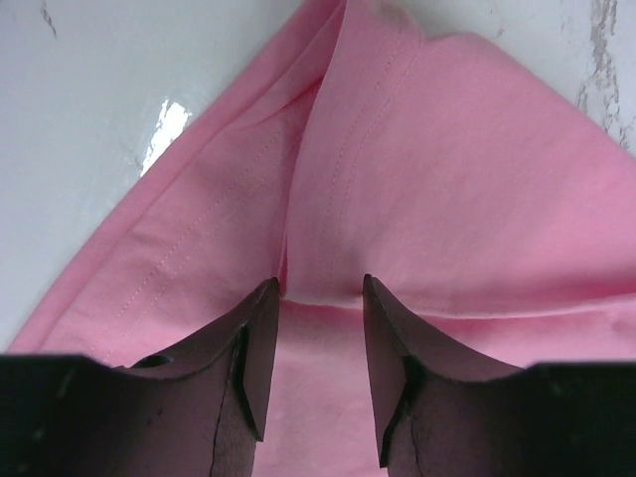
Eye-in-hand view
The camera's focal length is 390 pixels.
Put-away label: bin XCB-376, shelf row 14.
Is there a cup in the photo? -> No, there isn't.
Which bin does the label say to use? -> The label says to use bin XCB-376.
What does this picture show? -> A black two-fingered gripper is at the edge of a piece of pink fabric lying on a pale, scuffed surface.
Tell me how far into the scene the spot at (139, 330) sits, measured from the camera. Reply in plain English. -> 14.9 cm or so.
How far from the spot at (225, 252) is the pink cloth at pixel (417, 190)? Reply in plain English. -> Just about 7.8 cm.
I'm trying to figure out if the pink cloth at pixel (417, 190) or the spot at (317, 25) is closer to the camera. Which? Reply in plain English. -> The spot at (317, 25), I think.
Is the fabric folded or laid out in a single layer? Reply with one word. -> Folded
